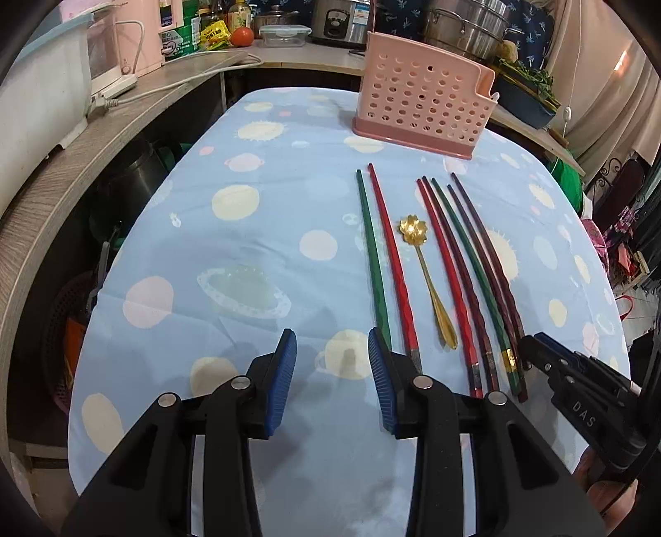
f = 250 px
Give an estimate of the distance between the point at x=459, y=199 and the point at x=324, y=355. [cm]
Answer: 22.3
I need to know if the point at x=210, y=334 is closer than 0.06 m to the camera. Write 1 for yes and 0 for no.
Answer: 0
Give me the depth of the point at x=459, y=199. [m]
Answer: 0.254
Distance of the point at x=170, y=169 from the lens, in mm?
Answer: 453
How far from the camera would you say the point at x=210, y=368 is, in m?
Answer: 0.139
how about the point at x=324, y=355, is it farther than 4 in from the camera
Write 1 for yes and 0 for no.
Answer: 1
